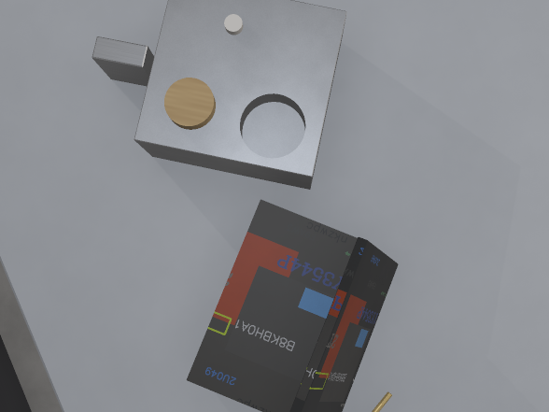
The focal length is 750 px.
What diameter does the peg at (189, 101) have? 0.034 m.
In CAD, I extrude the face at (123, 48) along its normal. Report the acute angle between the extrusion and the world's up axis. 1°.
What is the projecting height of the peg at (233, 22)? 0.007 m.
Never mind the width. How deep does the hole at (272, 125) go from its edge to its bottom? 0.024 m.
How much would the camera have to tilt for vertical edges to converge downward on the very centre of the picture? 6°.
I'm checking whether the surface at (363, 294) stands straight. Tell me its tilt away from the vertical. 21°.
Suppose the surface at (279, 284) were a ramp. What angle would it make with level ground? 0°.
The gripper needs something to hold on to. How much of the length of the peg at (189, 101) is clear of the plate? 0.011 m.
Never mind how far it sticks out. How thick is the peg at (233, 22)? 0.013 m.
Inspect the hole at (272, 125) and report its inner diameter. 0.046 m.
